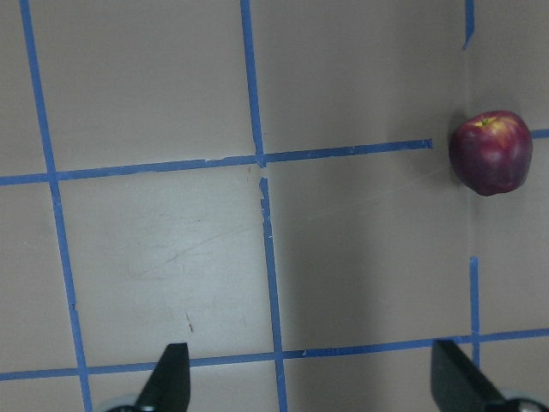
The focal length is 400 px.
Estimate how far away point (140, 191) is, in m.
0.458
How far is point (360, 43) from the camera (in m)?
0.436
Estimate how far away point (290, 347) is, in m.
0.485
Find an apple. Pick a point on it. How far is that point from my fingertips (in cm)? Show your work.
Where the fingertips would meet: at (307, 350), depth ≈ 16.0 cm
Apple: at (491, 146), depth ≈ 38.8 cm
Ahead = object depth - fingertip depth = 38.8 - 16.0 = 22.8 cm
Right of the fingertips ≈ 19.7 cm
Down from the fingertips ≈ -11.7 cm
Total distance = √(ahead² + right² + down²) = √(22.8² + 19.7² + (-11.7)²) = 32.3 cm
